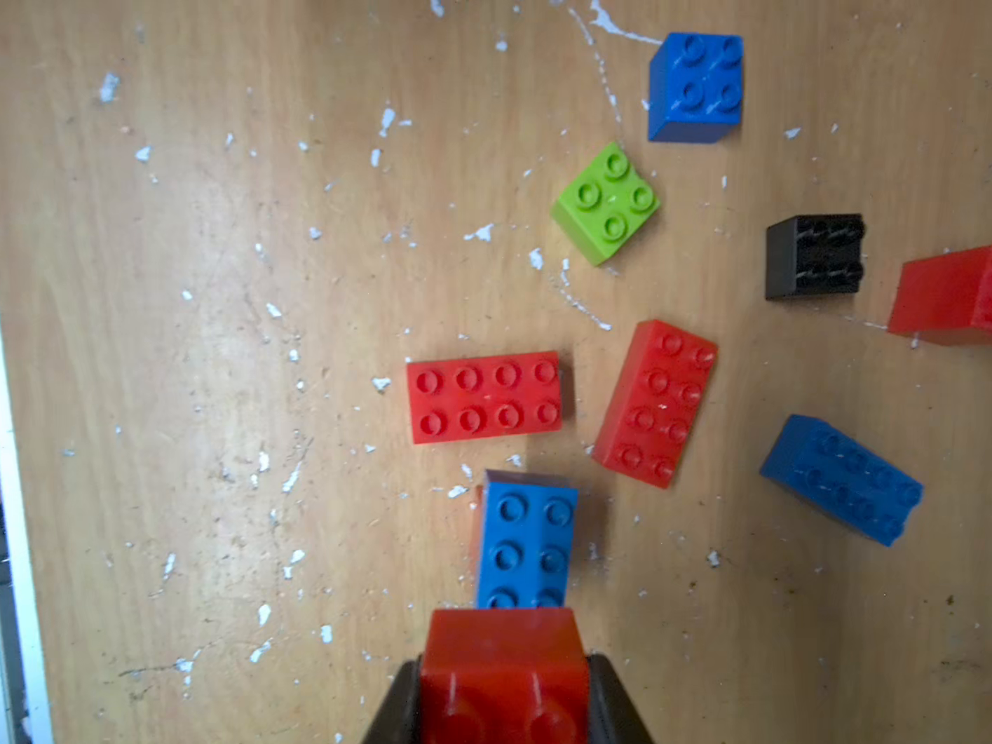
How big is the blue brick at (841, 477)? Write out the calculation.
Real size ~ 6.7 cm
Endpoints: (777, 439), (907, 516)
Size in pixels = sqrt((907 - 777)**2 + (516 - 439)**2) = 151 px
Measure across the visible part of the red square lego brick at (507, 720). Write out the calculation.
Real size ~ 2.8 cm
Endpoints: (421, 723), (587, 719)
Size in pixels = sqrt((587 - 421)**2 + (723 - 719)**2) = 166 px
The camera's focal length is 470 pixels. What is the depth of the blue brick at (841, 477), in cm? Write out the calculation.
Depth = focal length * real size / size in pixels = 470 * 6.7 / 151 = 20.9 cm
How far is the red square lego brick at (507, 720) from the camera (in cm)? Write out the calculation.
Depth = focal length * real size / size in pixels = 470 * 2.8 / 166 = 7.9 cm
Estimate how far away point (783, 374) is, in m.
0.226
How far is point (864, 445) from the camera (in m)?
0.234
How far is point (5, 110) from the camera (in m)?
0.187
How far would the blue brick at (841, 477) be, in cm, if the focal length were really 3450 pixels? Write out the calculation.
Depth = focal length * real size / size in pixels = 3450 * 6.7 / 151 = 153.1 cm
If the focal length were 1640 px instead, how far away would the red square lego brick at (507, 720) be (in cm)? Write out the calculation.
Depth = focal length * real size / size in pixels = 1640 * 2.8 / 166 = 27.7 cm
